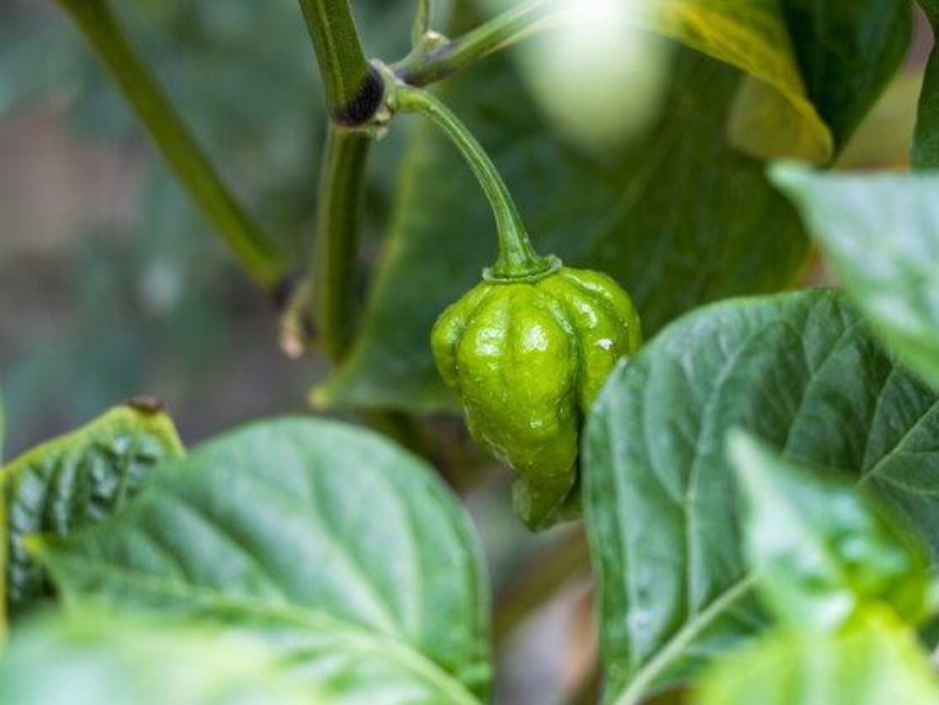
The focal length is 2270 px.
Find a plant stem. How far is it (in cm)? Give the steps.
Pixel: (338, 239)
Edges: (331, 359), (343, 129)
Apparent size = √((343 − 331)² + (359 − 129)²) = 230 px
Real size ≈ 4.6 cm
Distance from the camera = focal length × real size ÷ apparent size = 2270 × 4.6 ÷ 230 = 45.4 cm
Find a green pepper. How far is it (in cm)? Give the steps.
Pixel: (534, 372)
Edges: (524, 521), (548, 271)
Apparent size = √((548 − 524)² + (521 − 271)²) = 251 px
Real size ≈ 4.1 cm
Distance from the camera = focal length × real size ÷ apparent size = 2270 × 4.1 ÷ 251 = 37.1 cm
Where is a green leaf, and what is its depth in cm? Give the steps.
Pixel: (568, 217)
Edges: (314, 393), (760, 166)
Apparent size = √((760 − 314)² + (393 − 166)²) = 500 px
Real size ≈ 11.3 cm
Distance from the camera = focal length × real size ÷ apparent size = 2270 × 11.3 ÷ 500 = 51.3 cm
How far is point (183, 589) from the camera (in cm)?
30.2
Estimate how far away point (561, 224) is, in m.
0.520
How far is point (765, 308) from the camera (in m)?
0.325
